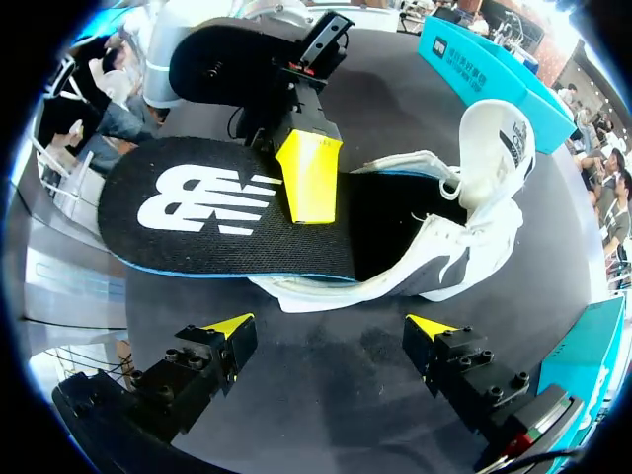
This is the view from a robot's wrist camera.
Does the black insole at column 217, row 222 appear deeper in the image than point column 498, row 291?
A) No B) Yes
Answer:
A) No
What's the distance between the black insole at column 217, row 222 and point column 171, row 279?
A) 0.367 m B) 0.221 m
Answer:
B) 0.221 m
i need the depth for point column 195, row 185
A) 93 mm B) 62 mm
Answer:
B) 62 mm
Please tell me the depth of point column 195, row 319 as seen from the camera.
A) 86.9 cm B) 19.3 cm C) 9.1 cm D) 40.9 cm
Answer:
B) 19.3 cm
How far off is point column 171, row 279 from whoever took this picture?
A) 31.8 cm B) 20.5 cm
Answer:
B) 20.5 cm
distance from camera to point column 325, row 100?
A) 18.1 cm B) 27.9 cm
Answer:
B) 27.9 cm
